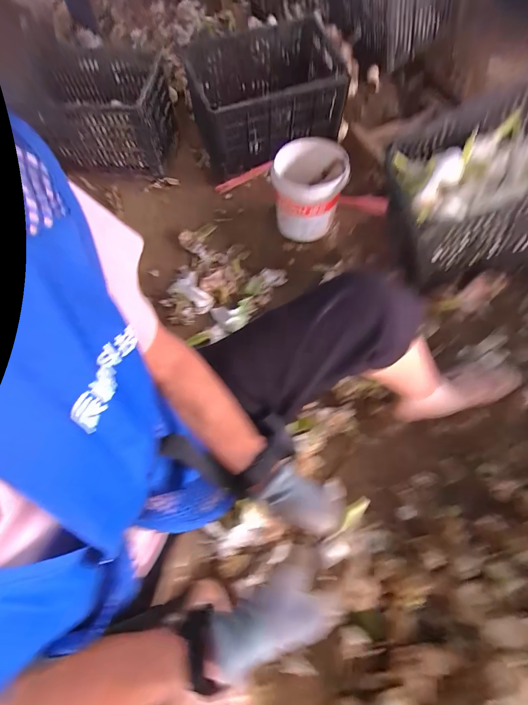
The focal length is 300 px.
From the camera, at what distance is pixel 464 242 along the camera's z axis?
0.668 meters

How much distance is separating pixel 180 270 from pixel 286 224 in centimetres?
34.1

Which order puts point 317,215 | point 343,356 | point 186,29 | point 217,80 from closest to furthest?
point 343,356 → point 317,215 → point 217,80 → point 186,29

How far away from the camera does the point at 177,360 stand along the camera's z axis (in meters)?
0.369

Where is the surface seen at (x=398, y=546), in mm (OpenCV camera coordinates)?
(253, 365, 572)

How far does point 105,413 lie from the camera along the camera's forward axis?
0.208m

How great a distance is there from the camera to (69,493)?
176 millimetres

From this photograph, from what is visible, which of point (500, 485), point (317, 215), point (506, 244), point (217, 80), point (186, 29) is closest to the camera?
point (500, 485)

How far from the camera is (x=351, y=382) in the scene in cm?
69.1

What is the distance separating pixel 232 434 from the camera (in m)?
0.370

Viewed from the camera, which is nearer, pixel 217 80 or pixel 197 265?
pixel 197 265

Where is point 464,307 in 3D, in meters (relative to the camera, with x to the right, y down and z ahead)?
(0.489, -0.109, 0.739)

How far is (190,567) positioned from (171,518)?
331 mm

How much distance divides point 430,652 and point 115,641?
0.484m

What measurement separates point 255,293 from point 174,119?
2.600ft

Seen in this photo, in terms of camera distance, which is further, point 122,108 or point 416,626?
point 122,108

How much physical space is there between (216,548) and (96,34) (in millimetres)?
1986

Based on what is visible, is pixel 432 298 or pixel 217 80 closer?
pixel 432 298

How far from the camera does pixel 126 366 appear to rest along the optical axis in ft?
0.805

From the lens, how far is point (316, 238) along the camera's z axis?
0.899m

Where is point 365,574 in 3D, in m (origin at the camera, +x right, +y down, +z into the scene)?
(0.183, 0.400, 0.548)

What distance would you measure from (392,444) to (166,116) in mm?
1251

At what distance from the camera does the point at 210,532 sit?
22.14 inches
